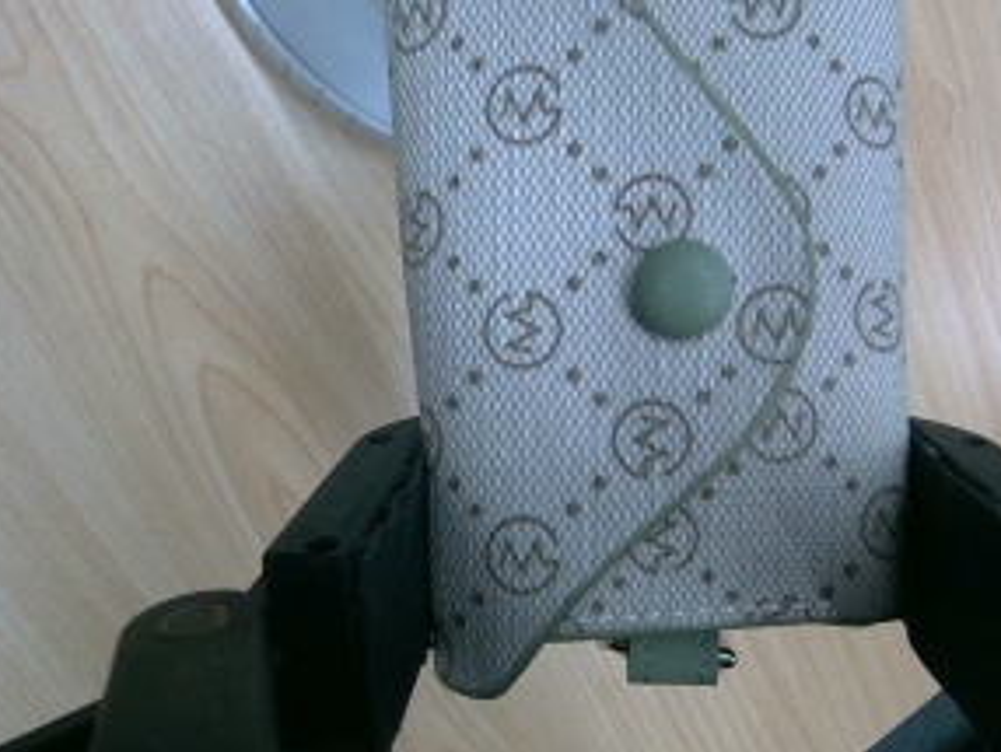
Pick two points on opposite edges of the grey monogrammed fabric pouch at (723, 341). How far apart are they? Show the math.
Actual size ≈ 5.0 cm
Edge pixels: (418, 348), (901, 338)
Apparent size = √((901 - 418)² + (348 - 338)²) = 483 px
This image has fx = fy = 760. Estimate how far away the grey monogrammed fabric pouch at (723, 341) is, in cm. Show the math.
Distance = focal length × actual size / apparent size = 760 × 5.0 / 483 = 7.9 cm
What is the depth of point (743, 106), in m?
0.08
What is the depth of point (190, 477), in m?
0.21
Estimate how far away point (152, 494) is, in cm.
20.9
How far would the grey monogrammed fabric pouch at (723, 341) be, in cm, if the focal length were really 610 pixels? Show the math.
Distance = focal length × actual size / apparent size = 610 × 5.0 / 483 = 6.3 cm
